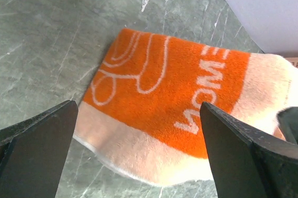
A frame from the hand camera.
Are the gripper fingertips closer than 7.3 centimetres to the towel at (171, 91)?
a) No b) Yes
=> a
